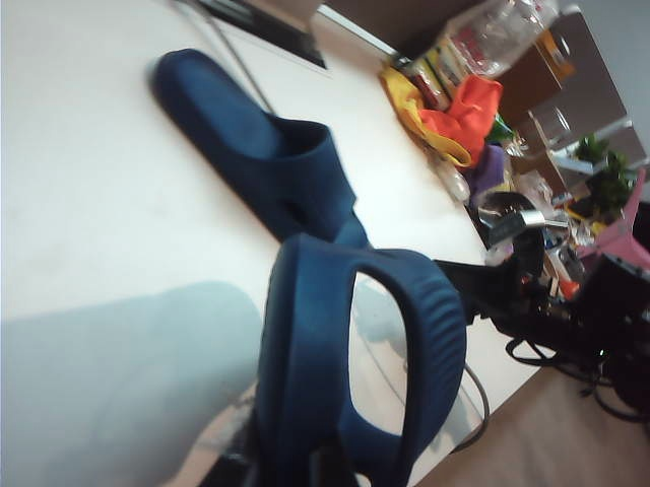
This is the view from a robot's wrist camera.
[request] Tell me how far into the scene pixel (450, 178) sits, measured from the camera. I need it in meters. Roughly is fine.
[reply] 0.86 m
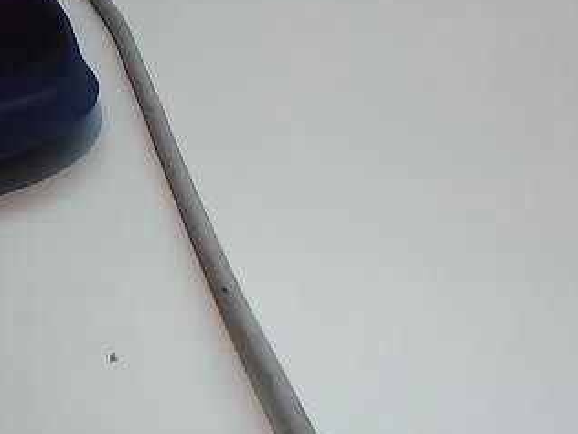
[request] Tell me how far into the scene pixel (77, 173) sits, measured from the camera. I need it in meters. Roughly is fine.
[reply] 0.28 m
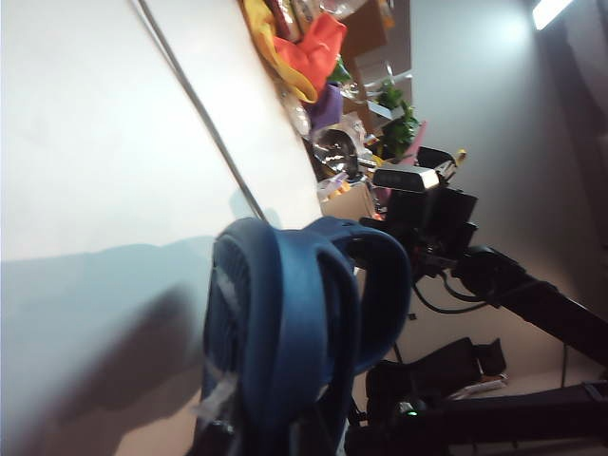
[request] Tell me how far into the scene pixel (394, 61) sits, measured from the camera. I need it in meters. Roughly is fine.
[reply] 1.68 m
